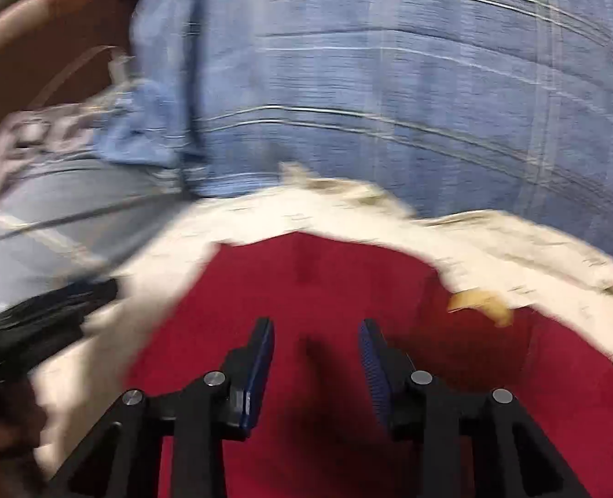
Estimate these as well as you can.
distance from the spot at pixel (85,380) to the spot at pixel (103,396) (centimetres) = 4
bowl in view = nope
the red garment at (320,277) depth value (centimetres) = 21
